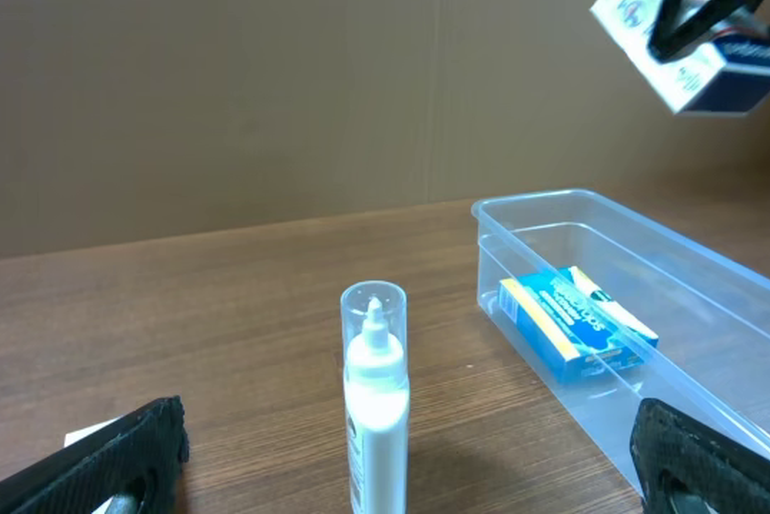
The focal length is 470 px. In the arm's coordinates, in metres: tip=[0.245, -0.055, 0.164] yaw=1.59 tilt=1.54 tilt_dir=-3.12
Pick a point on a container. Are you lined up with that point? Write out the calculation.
Container: pixel (756, 364)
Where the gripper would land if lowered vertically: below the image
Error right in the image ≈ 0.238 m
Error up in the image ≈ 0.178 m
Image right, in the arm's axes = (cos(yaw), sin(yaw)) = (cos(1.59), sin(1.59)) = (-0.019, 1.000)
Image up, in the arm's axes = (-sin(yaw), cos(yaw)) = (-1.000, -0.019)
Move = error right * image right + error up * image up = 0.238 * (-0.019, 1.000) + 0.178 * (-1.000, -0.019) = (-0.183, 0.235) m
Target = tip + move = (0.245, -0.055) + (-0.183, 0.235) = (0.062, 0.180) m
Distance to move = sqrt((-0.183)^2 + 0.235^2) = 0.298 m
Lined up (within 0.02 m)? 0.298 >= 0.02, so no
